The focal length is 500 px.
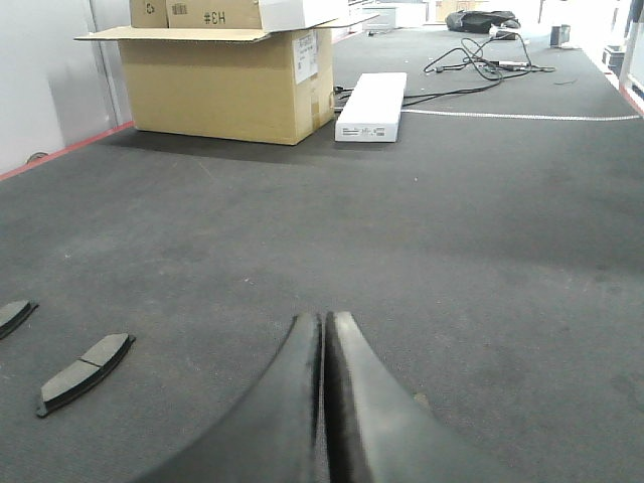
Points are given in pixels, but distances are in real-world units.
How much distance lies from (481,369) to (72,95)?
117.1 centimetres

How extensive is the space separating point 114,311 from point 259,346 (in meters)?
0.194

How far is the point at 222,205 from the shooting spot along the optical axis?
856mm

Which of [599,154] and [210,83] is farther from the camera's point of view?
[210,83]

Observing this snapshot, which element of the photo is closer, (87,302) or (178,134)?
(87,302)

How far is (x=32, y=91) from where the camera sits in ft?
3.697

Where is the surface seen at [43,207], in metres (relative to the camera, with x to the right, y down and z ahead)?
(-0.488, -0.031, 0.879)

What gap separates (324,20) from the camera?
1028 mm

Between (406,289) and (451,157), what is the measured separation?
502 mm

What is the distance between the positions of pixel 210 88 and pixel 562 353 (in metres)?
0.925

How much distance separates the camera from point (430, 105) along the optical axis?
143.1cm

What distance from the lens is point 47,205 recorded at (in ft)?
2.912

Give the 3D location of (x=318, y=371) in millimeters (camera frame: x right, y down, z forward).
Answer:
(-1, 30, 102)

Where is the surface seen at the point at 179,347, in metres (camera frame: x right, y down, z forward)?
(-0.151, 0.130, 0.531)

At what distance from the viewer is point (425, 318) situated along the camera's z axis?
559mm

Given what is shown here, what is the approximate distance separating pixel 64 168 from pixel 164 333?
0.672 meters

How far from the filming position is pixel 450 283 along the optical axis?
0.621 m

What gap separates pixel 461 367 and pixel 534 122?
0.929 metres

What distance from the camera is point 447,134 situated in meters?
1.172

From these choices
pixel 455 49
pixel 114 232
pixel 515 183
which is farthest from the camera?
pixel 455 49

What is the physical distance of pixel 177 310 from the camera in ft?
1.937

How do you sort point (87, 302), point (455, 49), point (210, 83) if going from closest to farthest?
point (87, 302) < point (210, 83) < point (455, 49)

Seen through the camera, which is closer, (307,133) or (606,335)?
(606,335)
